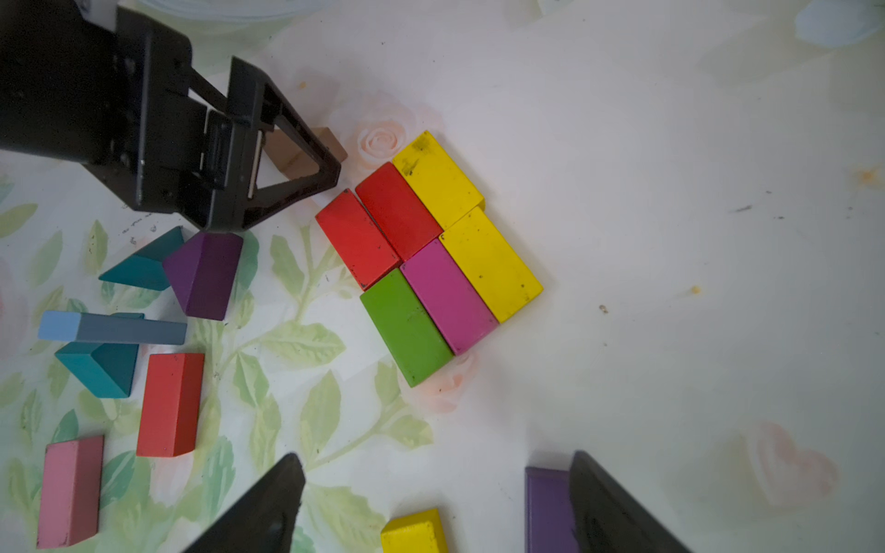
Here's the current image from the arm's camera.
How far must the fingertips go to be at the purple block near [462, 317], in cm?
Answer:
8.8cm
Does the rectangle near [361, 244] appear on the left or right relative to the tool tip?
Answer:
left
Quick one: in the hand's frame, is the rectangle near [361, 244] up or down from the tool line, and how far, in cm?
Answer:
up: 2.4cm
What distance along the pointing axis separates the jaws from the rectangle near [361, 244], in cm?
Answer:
12.2cm
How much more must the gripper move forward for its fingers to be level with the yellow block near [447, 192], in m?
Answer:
0.132m
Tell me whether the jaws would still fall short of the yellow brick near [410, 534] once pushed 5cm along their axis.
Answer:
no
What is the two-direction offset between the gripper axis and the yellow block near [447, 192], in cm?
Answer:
right: 0.6cm, then up: 5.2cm
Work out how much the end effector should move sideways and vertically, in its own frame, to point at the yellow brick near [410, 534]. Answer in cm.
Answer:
left: 1.3cm, then down: 9.0cm
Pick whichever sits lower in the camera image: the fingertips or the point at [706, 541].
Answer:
the point at [706, 541]
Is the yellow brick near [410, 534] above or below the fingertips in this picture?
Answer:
below
